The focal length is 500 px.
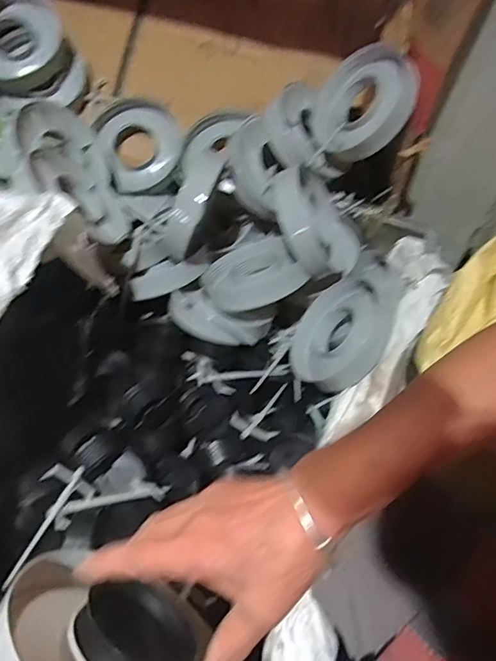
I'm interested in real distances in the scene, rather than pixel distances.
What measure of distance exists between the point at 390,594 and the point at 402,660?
4.5cm

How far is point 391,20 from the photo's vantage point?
0.778 metres

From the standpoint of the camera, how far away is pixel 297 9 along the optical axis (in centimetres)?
87.1

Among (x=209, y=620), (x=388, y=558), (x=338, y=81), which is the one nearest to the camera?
(x=209, y=620)

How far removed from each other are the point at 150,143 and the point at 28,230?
0.425 meters

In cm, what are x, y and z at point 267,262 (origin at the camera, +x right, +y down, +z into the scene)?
(2.8, -9.7, 72.0)

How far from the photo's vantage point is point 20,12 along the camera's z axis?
813 millimetres

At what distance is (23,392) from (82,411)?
0.074 m

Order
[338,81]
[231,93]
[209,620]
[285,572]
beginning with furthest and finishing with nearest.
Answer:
[231,93] → [338,81] → [209,620] → [285,572]

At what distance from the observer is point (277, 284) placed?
689mm

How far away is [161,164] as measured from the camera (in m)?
0.863

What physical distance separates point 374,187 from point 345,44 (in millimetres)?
261

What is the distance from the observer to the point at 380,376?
0.640 meters

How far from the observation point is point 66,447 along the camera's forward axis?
0.613 m

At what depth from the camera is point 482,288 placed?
57.5 cm

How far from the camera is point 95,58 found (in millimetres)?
875

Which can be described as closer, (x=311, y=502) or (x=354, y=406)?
(x=311, y=502)

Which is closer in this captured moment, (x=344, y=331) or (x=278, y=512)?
(x=278, y=512)

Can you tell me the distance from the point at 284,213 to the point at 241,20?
1.605 feet

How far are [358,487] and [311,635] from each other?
0.273 m

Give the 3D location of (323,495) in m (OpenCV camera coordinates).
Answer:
(0.042, 0.093, 0.284)

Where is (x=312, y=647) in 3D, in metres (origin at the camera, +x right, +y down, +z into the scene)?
(0.060, 0.293, 0.467)

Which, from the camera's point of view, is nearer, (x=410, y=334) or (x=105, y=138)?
(x=410, y=334)
